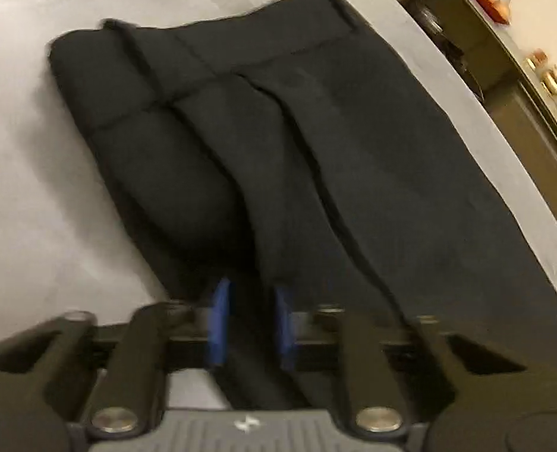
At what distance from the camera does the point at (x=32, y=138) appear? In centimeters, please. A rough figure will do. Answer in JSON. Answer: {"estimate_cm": 15}
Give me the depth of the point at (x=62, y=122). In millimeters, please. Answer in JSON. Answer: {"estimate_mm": 160}
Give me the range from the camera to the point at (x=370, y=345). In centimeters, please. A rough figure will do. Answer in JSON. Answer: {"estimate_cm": 8}
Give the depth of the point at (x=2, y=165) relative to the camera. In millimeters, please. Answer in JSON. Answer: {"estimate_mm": 137}
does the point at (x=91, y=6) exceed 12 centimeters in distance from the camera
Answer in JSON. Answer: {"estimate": true}
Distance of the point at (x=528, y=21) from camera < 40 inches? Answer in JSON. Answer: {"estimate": false}
